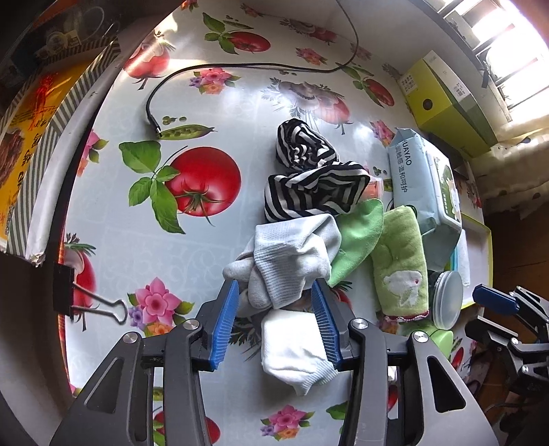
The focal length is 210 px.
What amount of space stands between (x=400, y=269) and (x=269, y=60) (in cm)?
31.3

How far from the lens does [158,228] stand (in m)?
0.160

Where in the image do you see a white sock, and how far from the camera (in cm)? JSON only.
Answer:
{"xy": [295, 347], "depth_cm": 14.3}

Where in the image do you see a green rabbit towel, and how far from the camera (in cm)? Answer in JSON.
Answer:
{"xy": [401, 264], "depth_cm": 17.5}

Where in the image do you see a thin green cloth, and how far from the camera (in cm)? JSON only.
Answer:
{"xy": [360, 237], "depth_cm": 16.4}

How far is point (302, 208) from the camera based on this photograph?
0.169 metres

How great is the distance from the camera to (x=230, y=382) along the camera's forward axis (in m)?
0.152

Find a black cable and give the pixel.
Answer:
(240, 65)

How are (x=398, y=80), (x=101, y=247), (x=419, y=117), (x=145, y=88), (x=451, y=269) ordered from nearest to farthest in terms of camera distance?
(x=101, y=247) → (x=145, y=88) → (x=451, y=269) → (x=419, y=117) → (x=398, y=80)

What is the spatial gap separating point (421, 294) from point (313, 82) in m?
0.296

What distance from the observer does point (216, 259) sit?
16.9 cm

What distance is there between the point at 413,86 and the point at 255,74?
34.4 cm

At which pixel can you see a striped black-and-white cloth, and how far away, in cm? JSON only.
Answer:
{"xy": [309, 185], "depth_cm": 16.0}

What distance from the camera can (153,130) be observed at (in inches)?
6.63

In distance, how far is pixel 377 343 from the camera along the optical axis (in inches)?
2.45

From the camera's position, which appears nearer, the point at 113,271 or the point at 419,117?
the point at 113,271

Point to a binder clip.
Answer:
(63, 290)

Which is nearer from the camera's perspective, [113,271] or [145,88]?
[113,271]

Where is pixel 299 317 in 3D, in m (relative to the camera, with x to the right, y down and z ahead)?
(0.022, 0.071, 0.161)

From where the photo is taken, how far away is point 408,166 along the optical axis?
209 mm

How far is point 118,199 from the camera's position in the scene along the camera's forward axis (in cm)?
15.1

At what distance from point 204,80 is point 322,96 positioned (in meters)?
0.154

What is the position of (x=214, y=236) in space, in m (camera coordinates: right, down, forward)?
(-0.049, 0.005, 0.172)
